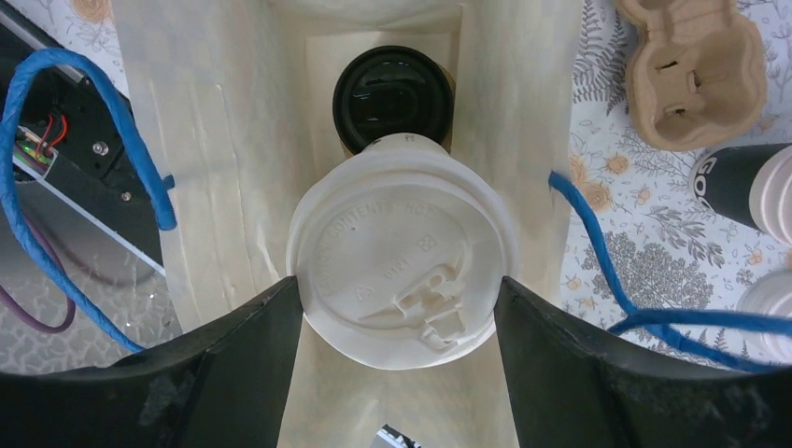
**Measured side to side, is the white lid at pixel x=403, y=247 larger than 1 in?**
Yes.

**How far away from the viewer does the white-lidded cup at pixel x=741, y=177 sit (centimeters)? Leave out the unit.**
33.9

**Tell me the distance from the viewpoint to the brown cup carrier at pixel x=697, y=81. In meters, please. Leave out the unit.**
0.378

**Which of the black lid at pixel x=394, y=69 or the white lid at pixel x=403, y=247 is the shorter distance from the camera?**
white lid

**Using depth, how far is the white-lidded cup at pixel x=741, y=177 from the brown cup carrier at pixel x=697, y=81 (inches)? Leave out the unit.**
4.1

